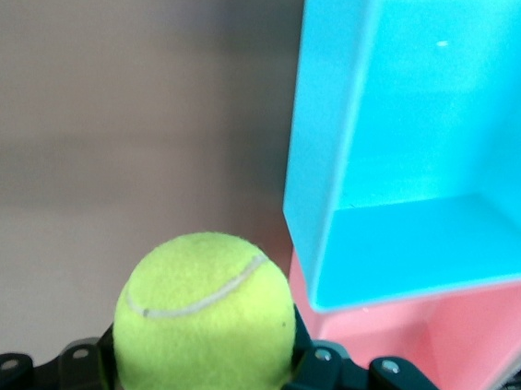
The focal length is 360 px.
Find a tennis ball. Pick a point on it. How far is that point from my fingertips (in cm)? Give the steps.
Where the fingertips would meet: at (214, 319), depth ≈ 16.4 cm
Tennis ball: at (204, 322), depth ≈ 11.6 cm
Forward = object depth - fingertip depth = 11.6 - 16.4 = -4.8 cm
Right of the fingertips ≈ 0.0 cm
Down from the fingertips ≈ -1.7 cm
Straight-line distance = √(forward² + right² + down²) = √((-4.8)² + 0.0² + (-1.7)²) = 5.1 cm
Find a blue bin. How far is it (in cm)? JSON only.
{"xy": [407, 204], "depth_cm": 34.4}
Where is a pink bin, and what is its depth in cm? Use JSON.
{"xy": [467, 339], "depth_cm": 44.0}
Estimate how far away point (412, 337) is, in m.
0.51
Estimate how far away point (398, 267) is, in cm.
28.6
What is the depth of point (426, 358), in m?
0.52
